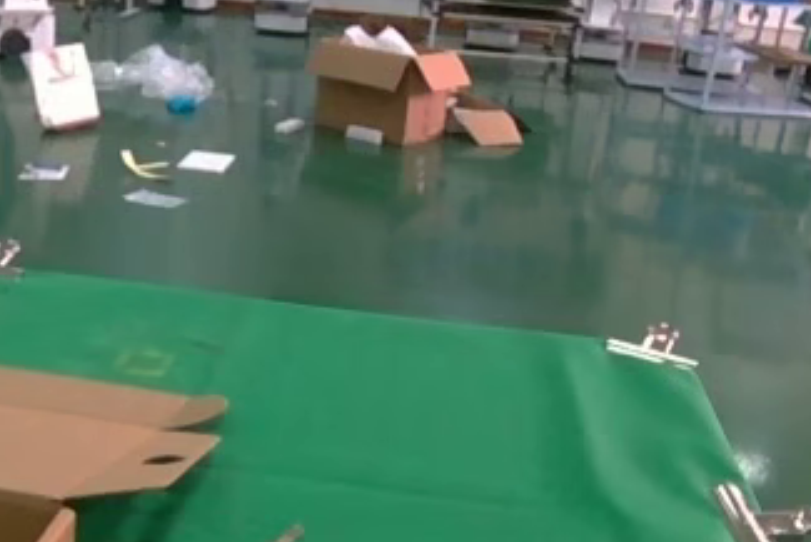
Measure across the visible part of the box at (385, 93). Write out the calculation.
Physical size ≈ 62.8 cm
Edges: (318, 86), (444, 100)
Apparent size = √((444 - 318)² + (100 - 86)²) = 127 px
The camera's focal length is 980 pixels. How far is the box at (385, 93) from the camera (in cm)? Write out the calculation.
Depth = focal length · physical size / apparent size = 980 · 62.8 / 127 = 484.6 cm
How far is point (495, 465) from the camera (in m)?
0.66
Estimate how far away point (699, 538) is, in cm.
60.2
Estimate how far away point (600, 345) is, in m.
0.87
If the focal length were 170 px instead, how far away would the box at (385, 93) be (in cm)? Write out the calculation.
Depth = focal length · physical size / apparent size = 170 · 62.8 / 127 = 84.1 cm
